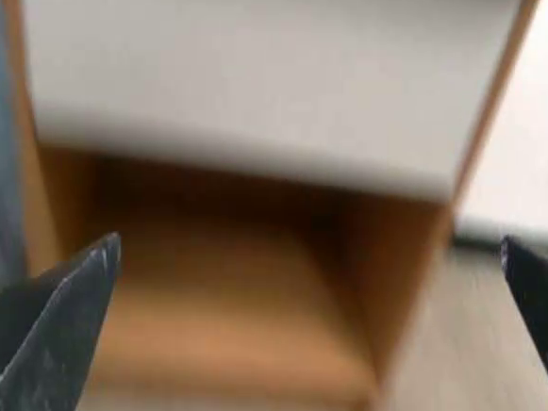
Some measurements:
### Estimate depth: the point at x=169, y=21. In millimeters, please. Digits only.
331

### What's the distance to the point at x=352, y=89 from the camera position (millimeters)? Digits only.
372

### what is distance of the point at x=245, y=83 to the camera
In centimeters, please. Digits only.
35.9

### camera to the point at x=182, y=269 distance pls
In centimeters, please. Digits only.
59.8

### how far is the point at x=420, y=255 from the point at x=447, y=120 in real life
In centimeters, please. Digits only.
12.6

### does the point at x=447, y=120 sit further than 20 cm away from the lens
yes

